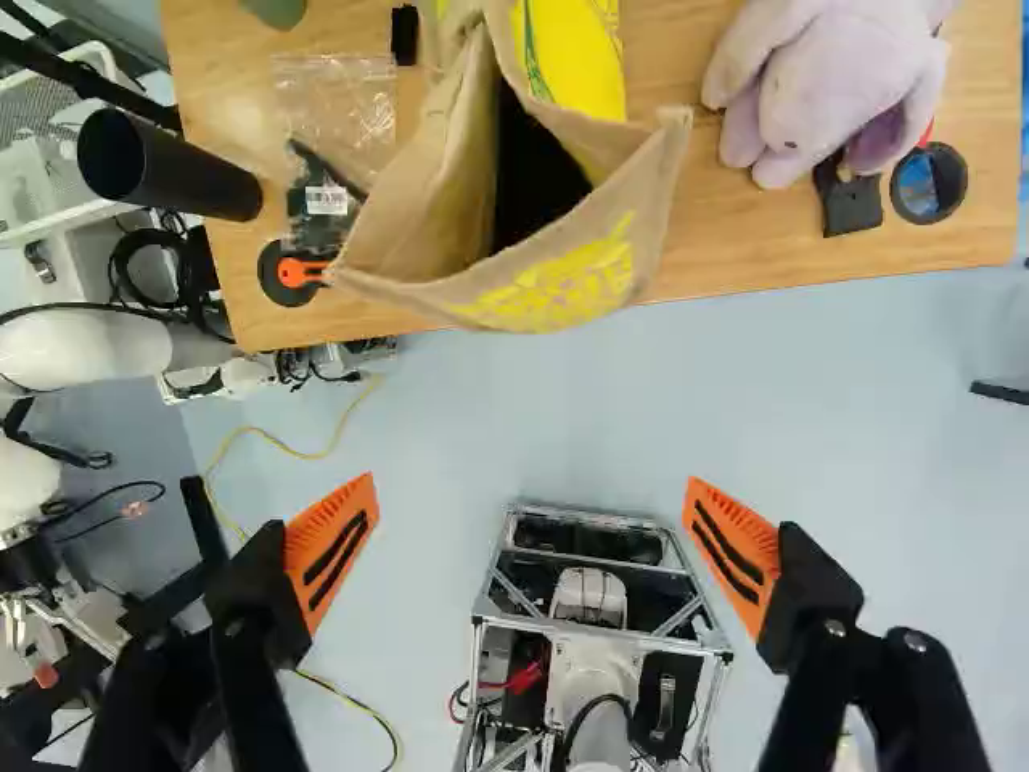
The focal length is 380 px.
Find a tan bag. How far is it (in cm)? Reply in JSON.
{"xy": [415, 248], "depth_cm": 24.3}
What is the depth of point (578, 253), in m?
0.241
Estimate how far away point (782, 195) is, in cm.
46.4
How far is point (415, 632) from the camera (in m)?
1.546
